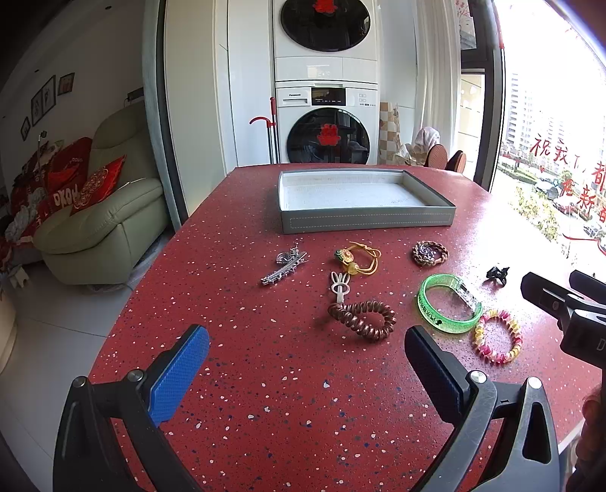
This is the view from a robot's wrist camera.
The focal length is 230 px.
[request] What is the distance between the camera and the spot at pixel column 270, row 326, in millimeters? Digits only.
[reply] 206
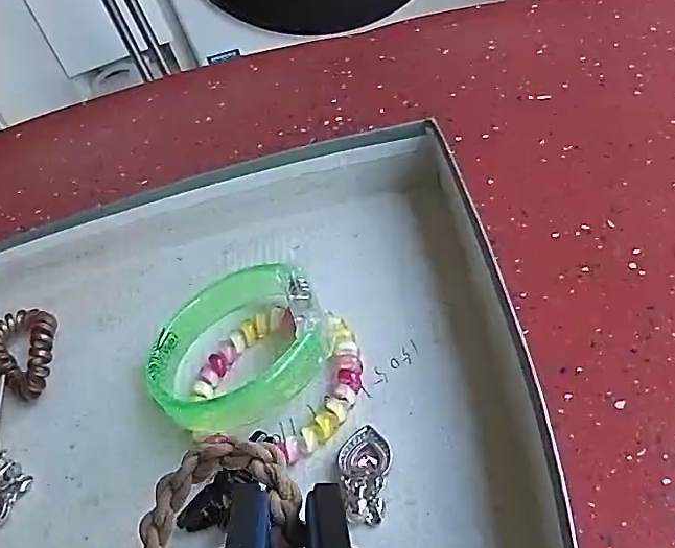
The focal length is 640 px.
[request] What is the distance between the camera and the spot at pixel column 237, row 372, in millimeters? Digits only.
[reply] 247
